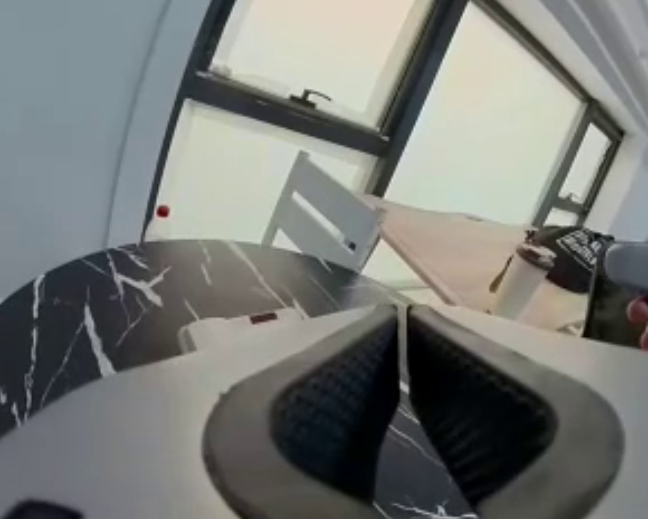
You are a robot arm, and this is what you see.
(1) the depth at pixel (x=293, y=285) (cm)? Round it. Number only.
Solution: 66
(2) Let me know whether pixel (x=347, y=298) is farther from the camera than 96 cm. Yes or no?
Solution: No.
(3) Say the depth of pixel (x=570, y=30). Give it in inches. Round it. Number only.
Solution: 42
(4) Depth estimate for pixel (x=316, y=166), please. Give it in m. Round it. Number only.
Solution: 0.91
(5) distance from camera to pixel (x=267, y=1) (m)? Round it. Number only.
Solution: 0.96
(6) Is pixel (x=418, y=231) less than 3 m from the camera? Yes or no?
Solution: Yes.
